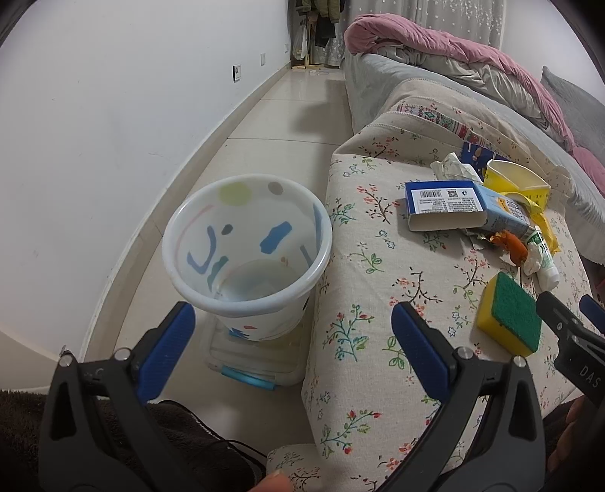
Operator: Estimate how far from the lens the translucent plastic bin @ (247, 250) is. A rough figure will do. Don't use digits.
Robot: Sixteen inches.
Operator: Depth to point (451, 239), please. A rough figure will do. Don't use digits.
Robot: Nine inches.
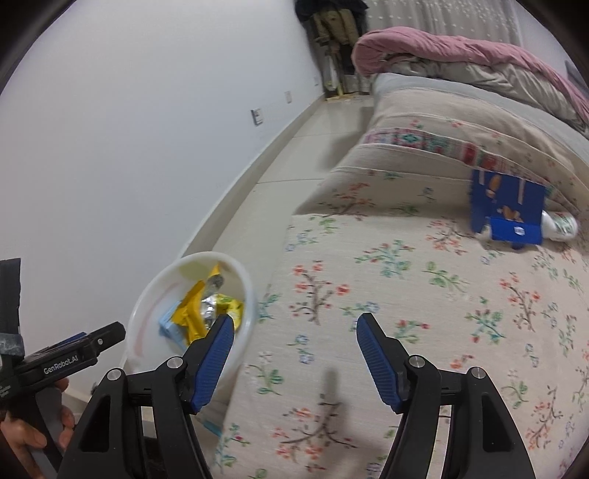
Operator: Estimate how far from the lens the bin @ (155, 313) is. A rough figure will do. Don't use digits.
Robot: Eleven inches.
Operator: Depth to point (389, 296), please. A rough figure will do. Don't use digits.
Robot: Seven inches.
